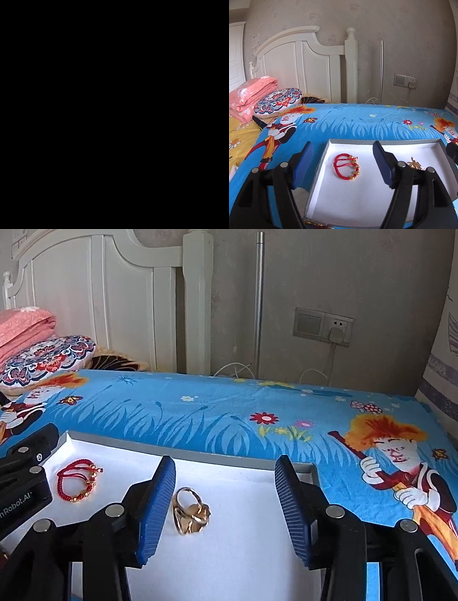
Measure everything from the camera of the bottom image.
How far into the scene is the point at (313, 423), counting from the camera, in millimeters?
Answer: 362
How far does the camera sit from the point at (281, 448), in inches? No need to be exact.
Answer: 12
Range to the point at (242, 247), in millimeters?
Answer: 640
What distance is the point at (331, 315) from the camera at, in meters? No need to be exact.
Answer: 0.65
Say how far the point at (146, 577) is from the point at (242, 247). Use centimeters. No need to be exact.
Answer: 80
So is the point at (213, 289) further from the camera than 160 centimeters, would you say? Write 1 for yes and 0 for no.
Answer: 0
